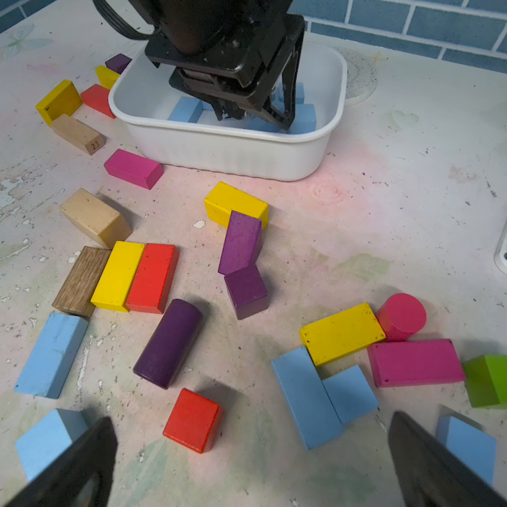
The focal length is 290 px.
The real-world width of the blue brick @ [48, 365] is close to 1.3 inches.
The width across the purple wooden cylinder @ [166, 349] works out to 1.2 inches.
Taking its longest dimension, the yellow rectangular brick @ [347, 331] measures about 2.4 inches.
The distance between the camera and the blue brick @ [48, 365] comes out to 8.9 inches.
